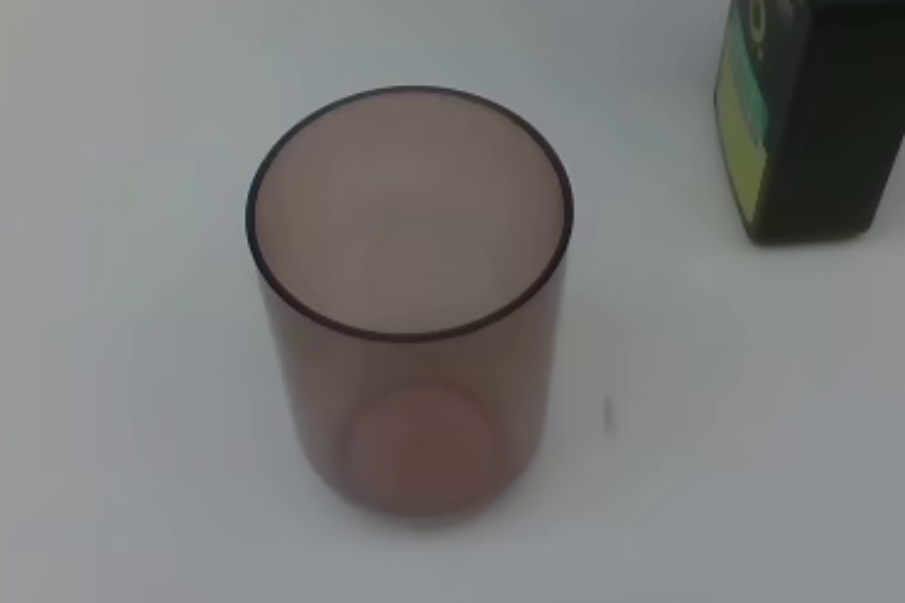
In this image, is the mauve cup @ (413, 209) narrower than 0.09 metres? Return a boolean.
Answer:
true
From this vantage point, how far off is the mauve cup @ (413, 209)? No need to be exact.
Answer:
about 0.36 metres
